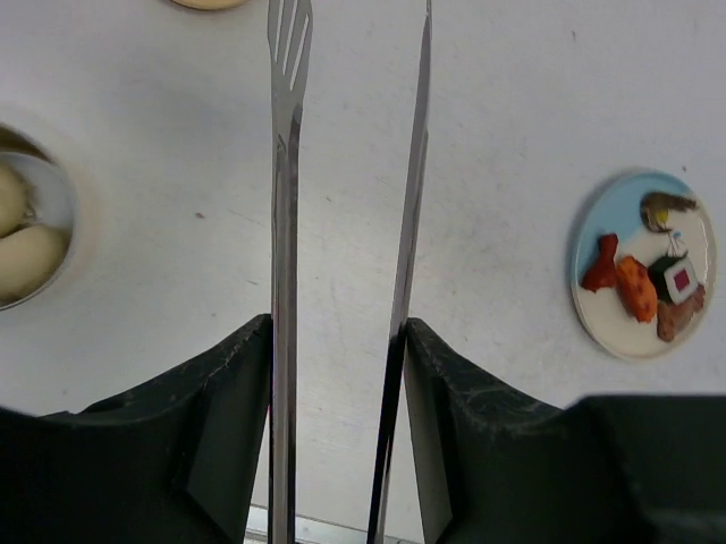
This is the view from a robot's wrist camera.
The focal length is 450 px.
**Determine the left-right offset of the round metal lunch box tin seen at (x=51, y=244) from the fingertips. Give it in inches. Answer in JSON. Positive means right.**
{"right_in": -7.7}

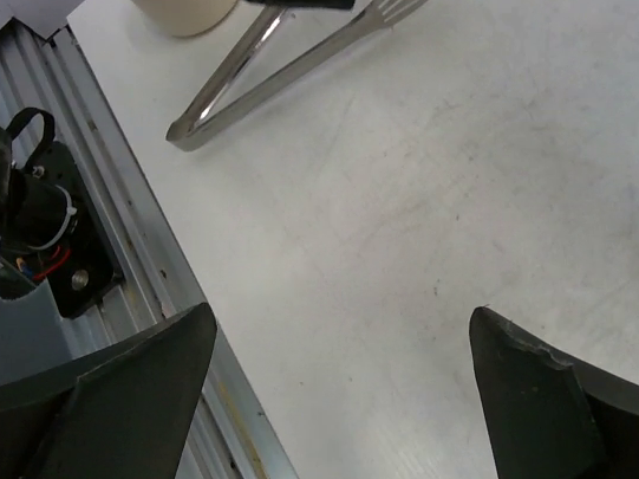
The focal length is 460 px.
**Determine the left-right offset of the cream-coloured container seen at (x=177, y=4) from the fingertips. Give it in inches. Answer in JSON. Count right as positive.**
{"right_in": -6.7}

